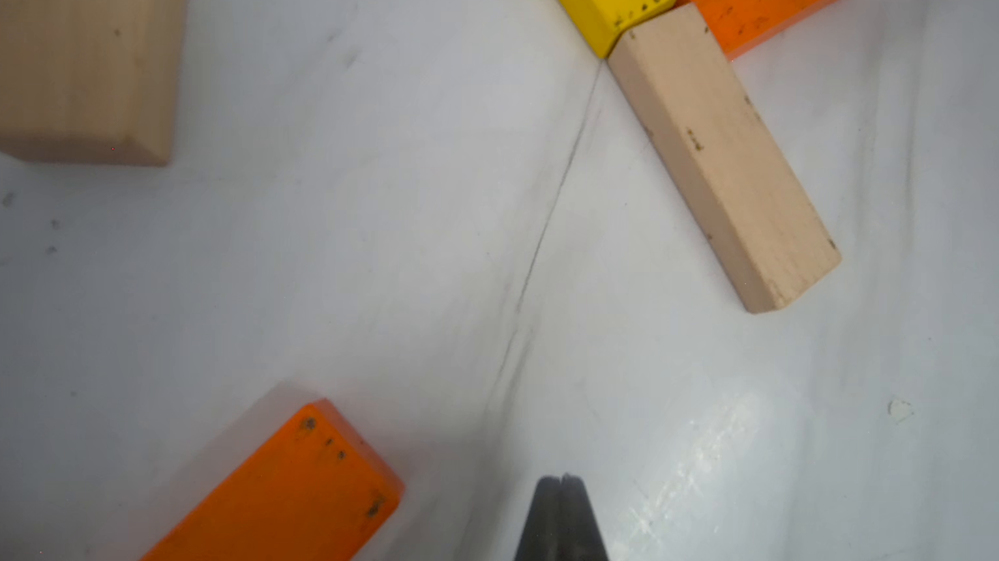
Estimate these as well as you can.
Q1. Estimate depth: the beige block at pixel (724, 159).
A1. 13 cm

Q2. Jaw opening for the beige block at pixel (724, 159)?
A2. 3 cm

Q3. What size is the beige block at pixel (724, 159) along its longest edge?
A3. 9 cm

